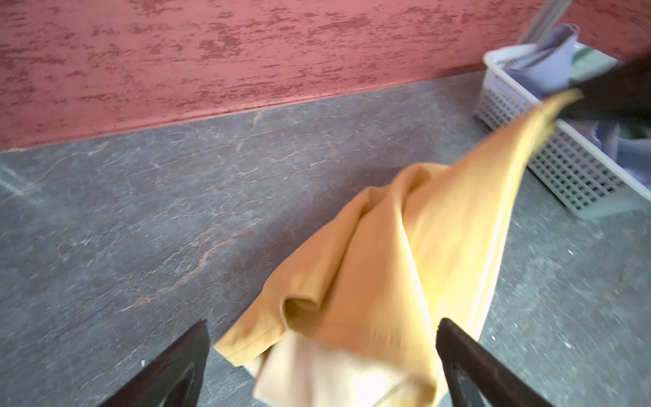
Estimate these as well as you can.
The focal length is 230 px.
Relative to my gripper, is the cloth at (398, 266) on the left or the right?
=> right
Along the gripper's pointing direction, how far is the fingertip plane from the cloth at (398, 266)?
=> 0.071 m
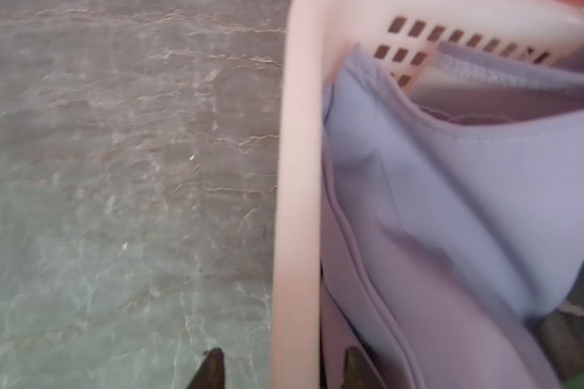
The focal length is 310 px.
Relative to my gripper, is the white basket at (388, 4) on the left or the right?
=> right
Along the gripper's pointing direction, how far is the fingertip plane from the white basket?
=> 0.094 m
